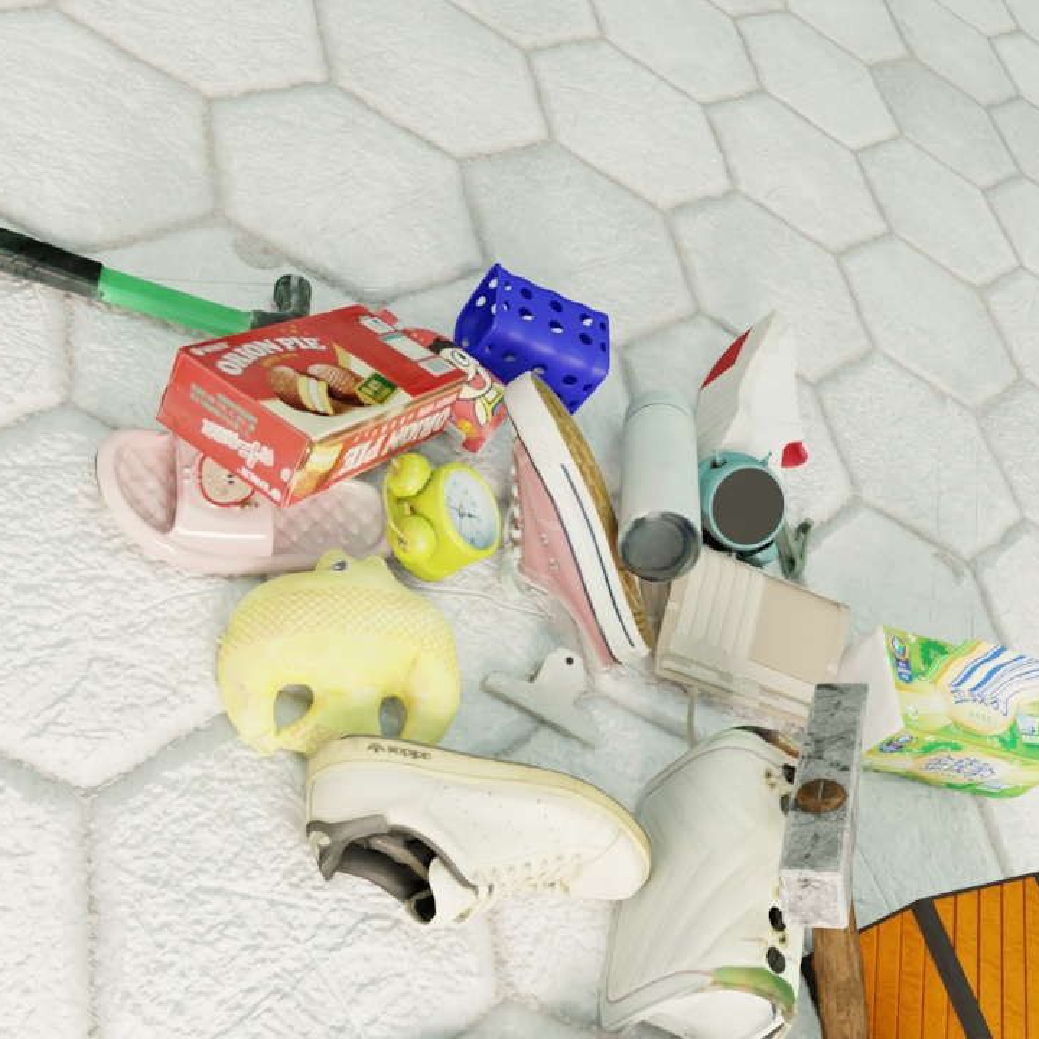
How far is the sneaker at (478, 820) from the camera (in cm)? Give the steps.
Opposite edges: (306, 809), (648, 878)
Physical span across the view ≈ 22.2 cm
Apparent span = √((648 - 306)² + (878 - 809)²) = 349 px
Focal length ≈ 1320 px
Distance = focal length × physical span / apparent span = 1320 × 22.2 / 349 = 84.0 cm
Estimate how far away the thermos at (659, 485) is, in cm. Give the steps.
Opposite edges: (660, 390), (659, 582)
Physical span across the view ≈ 16.0 cm
Apparent span = √((660 - 659)² + (582 - 390)²) = 192 px
Distance = focal length × physical span / apparent span = 1320 × 16.0 / 192 = 110.0 cm
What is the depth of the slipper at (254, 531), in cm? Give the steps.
Opposite edges: (95, 479), (388, 552)
Physical span across the view ≈ 21.3 cm
Apparent span = √((388 - 95)² + (552 - 479)²) = 302 px
Distance = focal length × physical span / apparent span = 1320 × 21.3 / 302 = 93.1 cm
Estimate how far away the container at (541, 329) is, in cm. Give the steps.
Opposite edges: (464, 306), (607, 375)
Physical span across the view ≈ 13.8 cm
Apparent span = √((607 - 464)² + (375 - 306)²) = 159 px
Distance = focal length × physical span / apparent span = 1320 × 13.8 / 159 = 114.6 cm
